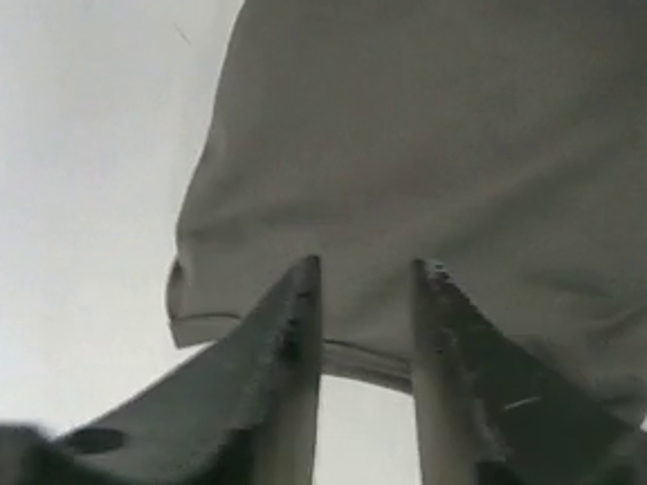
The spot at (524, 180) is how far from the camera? ~10.9 in
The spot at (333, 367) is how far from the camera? ~13.5 in
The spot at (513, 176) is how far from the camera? ~10.9 in
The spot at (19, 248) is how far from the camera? ~18.5 in
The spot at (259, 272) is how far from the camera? ~13.5 in
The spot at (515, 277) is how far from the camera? ~12.0 in
